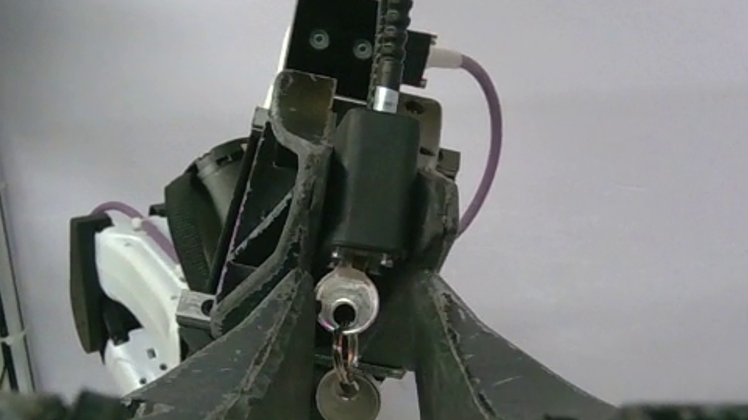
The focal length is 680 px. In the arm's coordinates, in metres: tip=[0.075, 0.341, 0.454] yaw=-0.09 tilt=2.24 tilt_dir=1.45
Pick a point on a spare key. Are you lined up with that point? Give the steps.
Spare key: pixel (345, 405)
Where the gripper would land if lowered straight down: (361, 285)
Error right in the picture ≈ -0.005 m
Error up in the picture ≈ -0.004 m
Picture right, in the arm's axes = (cos(yaw), sin(yaw)) = (cos(-0.09), sin(-0.09)) = (0.996, -0.090)
Picture up, in the arm's axes = (-sin(yaw), cos(yaw)) = (0.090, 0.996)
Move = error right × picture right + error up × picture up = -0.005 × (0.996, -0.090) + (-0.004) × (0.090, 0.996) = (-0.005, -0.004) m
Goal = tip + move = (0.075, 0.341) + (-0.005, -0.004) = (0.070, 0.337) m
Distance to move = √((-0.005)² + (-0.004)²) = 0.006 m
Lined up (within 0.02 m)? 0.006 < 0.02, so yes
